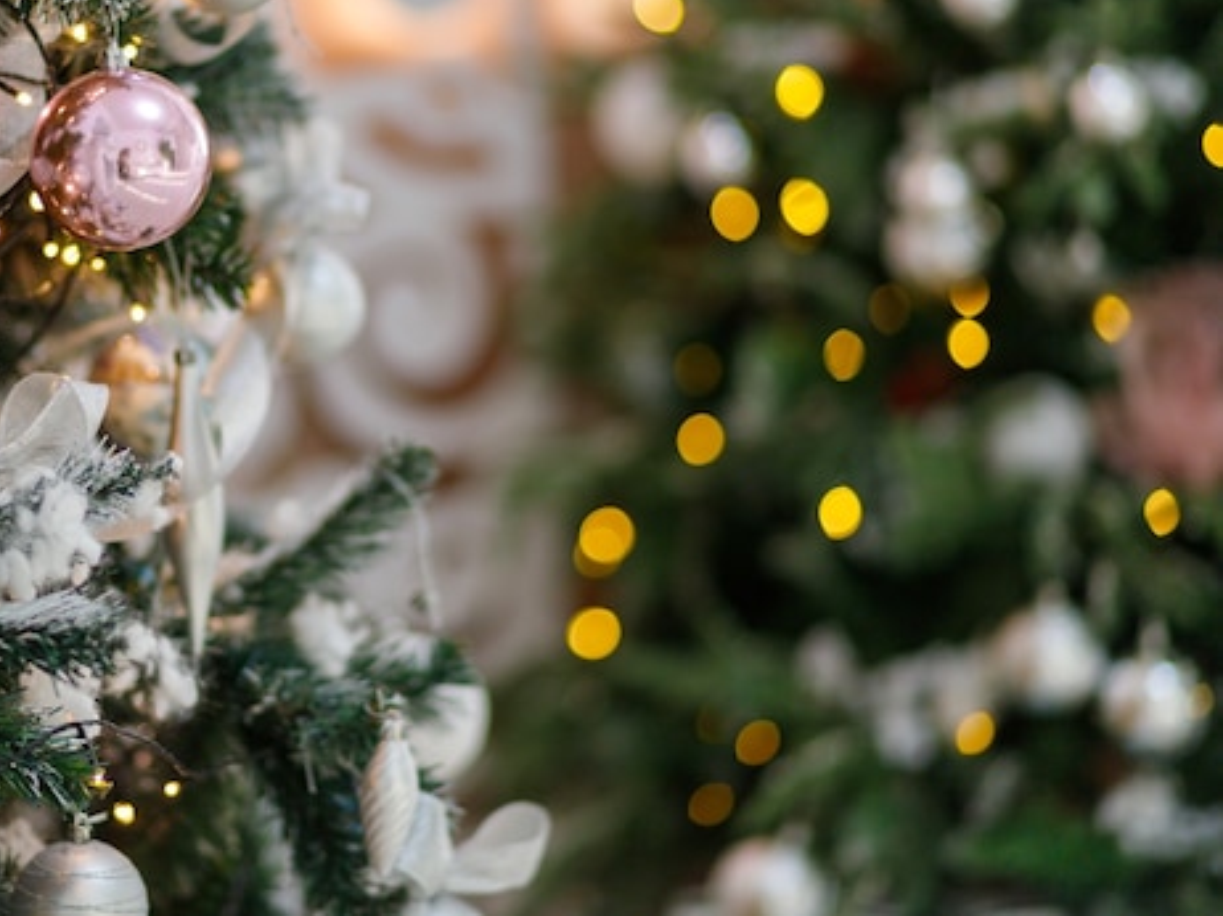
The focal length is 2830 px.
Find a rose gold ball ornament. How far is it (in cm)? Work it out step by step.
Pixel: (120, 157)
Endpoints: (75, 80), (168, 236)
Size in the image = sqrt((168 - 75)^2 + (236 - 80)^2) = 182 px
True size: about 8.0 cm
Depth = focal length * true size / size in the image = 2830 * 8.0 / 182 = 124.4 cm
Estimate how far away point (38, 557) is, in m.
1.198
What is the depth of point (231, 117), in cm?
149.0
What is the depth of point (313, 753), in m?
1.381
